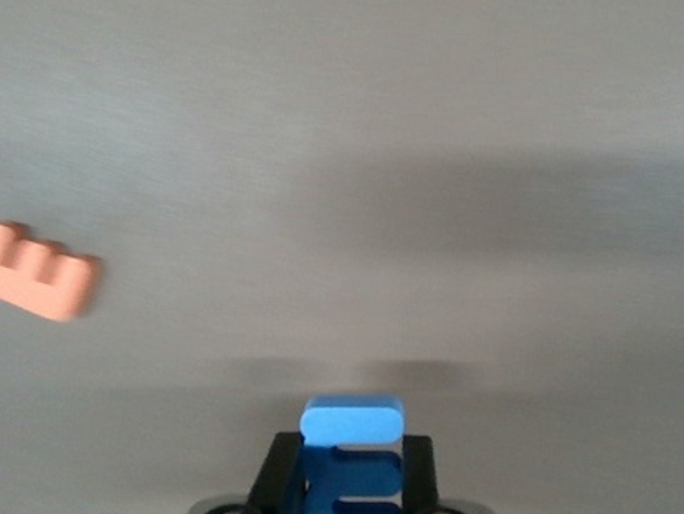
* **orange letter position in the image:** (30, 270)
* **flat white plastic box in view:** No
